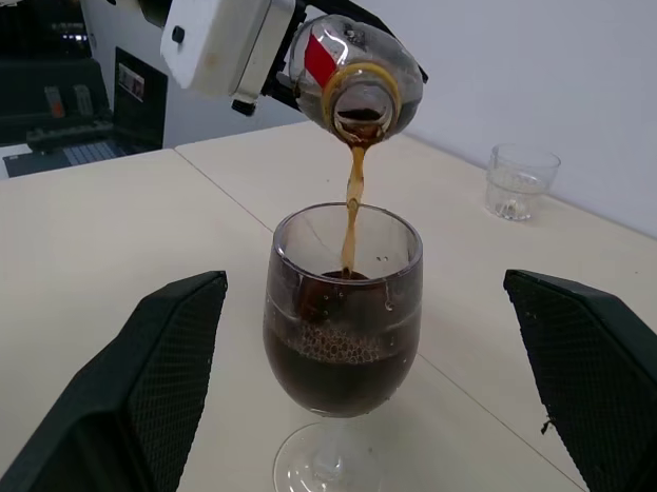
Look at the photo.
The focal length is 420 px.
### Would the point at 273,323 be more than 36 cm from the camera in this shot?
nope

